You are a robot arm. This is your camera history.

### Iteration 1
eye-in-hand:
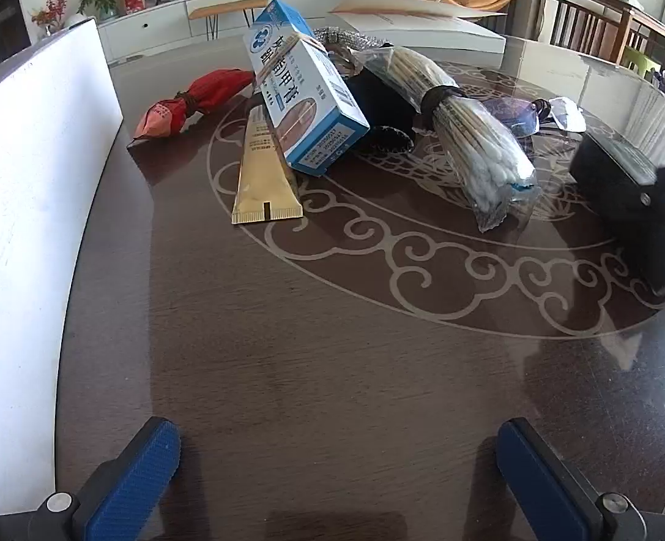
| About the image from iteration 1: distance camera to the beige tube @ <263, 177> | 7 inches |

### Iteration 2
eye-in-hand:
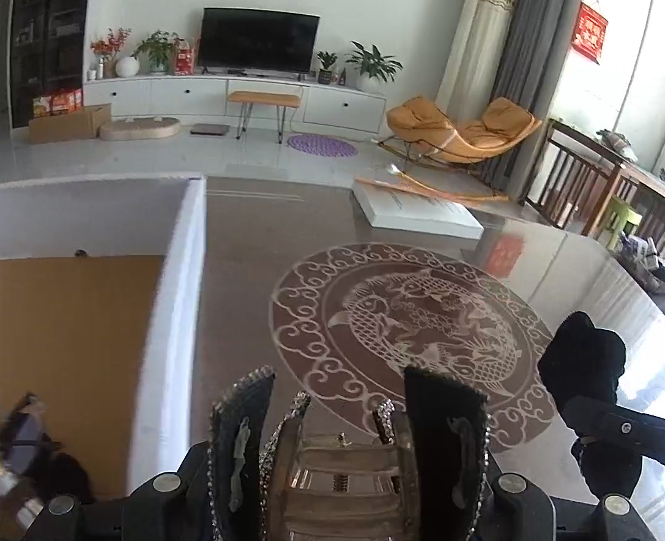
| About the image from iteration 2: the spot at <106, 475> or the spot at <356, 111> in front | the spot at <106, 475> |
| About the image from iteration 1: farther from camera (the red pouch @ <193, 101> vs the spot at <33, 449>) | the red pouch @ <193, 101> |
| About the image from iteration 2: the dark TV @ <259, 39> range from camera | 100 inches |
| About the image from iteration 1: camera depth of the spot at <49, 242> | 5 inches |
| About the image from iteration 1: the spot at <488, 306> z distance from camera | 6 inches |
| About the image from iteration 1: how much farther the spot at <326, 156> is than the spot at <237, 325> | 2 inches |
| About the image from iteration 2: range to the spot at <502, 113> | 89 inches |
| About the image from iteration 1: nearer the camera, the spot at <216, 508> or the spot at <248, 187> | the spot at <216, 508> |
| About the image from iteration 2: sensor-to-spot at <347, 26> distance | 101 inches |
